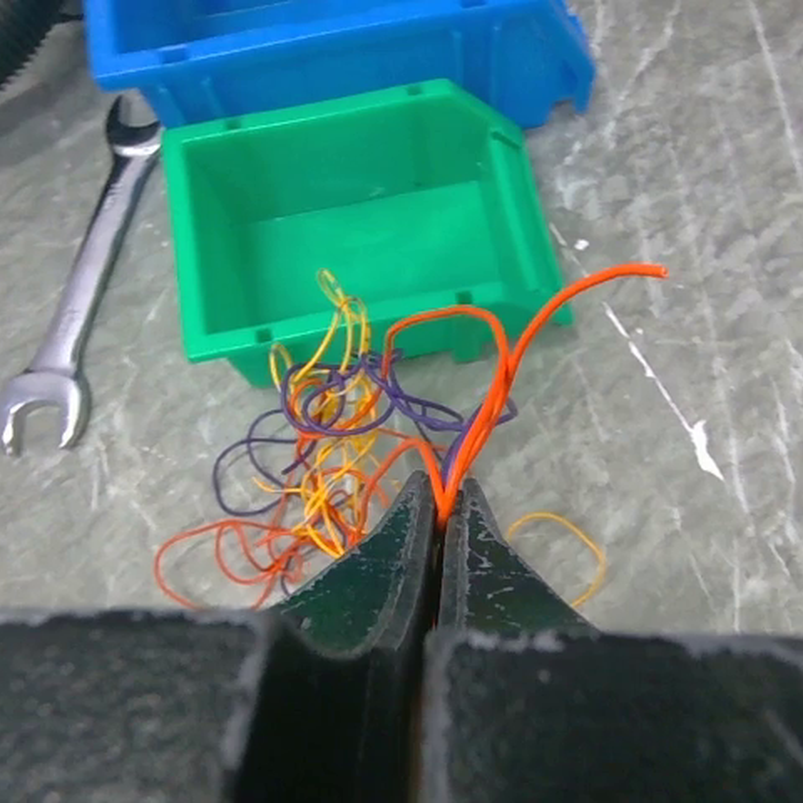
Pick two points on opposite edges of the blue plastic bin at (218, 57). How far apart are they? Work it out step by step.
True span ~ 24.0 cm
Edges: (92, 63), (593, 63)
Span in the image = 593 - 92 = 501 px
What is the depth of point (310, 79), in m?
0.342
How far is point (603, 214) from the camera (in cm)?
42.0
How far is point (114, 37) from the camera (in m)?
0.318
